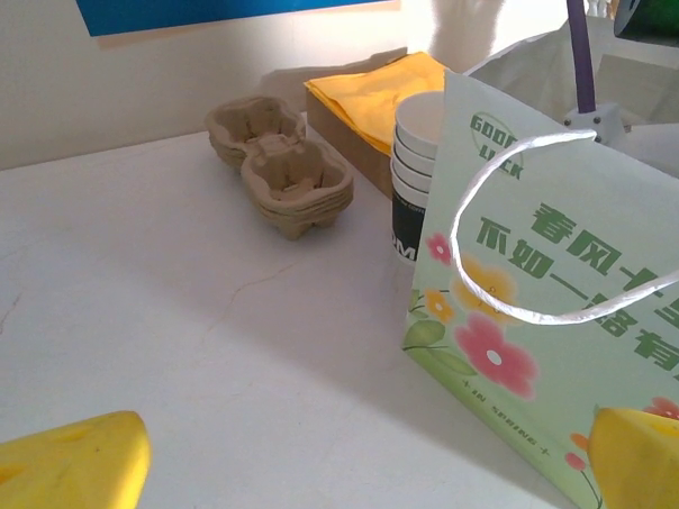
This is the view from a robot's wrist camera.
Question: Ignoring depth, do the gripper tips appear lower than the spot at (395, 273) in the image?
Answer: Yes.

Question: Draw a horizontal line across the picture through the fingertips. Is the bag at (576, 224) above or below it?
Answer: Above.

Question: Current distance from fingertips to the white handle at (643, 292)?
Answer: Approx. 14.5 cm.

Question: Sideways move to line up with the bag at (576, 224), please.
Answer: Right by 9.3 cm.

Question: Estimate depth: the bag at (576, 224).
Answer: Approx. 19.5 cm.

